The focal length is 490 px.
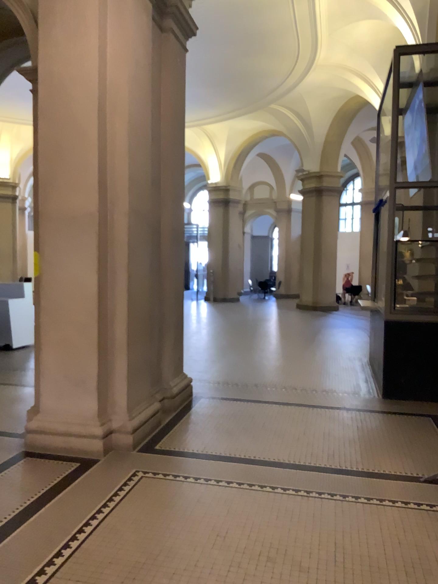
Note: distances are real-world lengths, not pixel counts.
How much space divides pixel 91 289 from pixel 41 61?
193 cm

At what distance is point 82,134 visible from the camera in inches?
156

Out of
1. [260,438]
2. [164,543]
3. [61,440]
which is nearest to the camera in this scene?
[164,543]

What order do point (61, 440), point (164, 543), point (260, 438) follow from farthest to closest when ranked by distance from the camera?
point (260, 438), point (61, 440), point (164, 543)

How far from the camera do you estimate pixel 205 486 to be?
3.44m

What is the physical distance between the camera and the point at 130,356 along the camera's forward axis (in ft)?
14.7

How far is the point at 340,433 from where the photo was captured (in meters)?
4.49

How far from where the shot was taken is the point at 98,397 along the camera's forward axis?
13.6ft

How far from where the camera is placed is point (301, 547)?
8.89ft

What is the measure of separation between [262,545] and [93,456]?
176 centimetres

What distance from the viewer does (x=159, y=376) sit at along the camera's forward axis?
4.95 m

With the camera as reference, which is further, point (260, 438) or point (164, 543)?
point (260, 438)

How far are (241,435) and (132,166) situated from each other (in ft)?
8.38

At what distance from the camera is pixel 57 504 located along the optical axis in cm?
316

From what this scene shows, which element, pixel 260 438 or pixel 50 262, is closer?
pixel 50 262

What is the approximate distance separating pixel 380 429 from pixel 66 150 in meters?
3.76

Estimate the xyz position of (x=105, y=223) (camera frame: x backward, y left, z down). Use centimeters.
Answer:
(-409, 95, -52)

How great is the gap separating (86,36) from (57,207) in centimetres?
140

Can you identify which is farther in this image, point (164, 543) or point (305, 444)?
point (305, 444)

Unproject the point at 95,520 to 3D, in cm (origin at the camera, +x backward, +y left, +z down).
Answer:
(-295, 74, 141)

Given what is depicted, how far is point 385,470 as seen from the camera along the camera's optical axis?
378cm

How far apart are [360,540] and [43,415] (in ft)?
8.72

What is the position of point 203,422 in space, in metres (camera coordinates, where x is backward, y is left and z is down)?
(-4.71, 0.14, 1.31)
